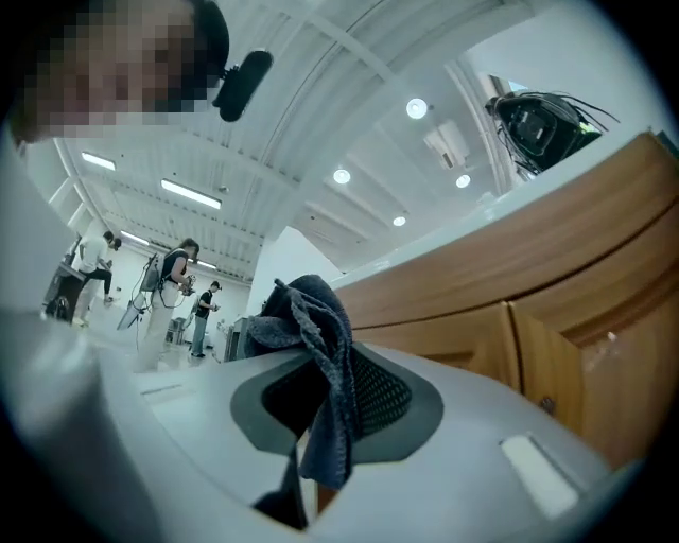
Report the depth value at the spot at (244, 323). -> Approximately 0.83 metres
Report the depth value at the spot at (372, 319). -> Approximately 0.21 metres
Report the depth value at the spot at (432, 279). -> Approximately 0.16 metres
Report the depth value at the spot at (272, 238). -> Approximately 3.41 metres
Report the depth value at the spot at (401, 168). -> Approximately 4.98 metres
